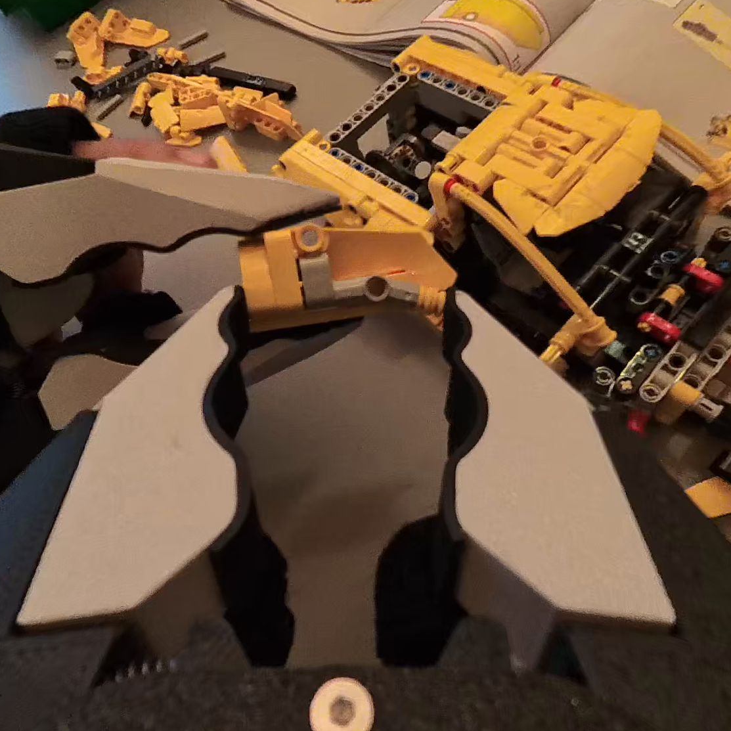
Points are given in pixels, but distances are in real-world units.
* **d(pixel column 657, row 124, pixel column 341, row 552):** 19.8 cm
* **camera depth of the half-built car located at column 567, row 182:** 18.7 cm
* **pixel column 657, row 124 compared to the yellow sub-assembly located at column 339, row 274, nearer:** the yellow sub-assembly located at column 339, row 274
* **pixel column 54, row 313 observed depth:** 17.3 cm
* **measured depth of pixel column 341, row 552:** 21.1 cm
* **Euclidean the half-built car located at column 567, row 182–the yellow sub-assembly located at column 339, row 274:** 9.5 cm
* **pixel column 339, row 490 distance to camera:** 22.2 cm
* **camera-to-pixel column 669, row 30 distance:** 26.5 cm
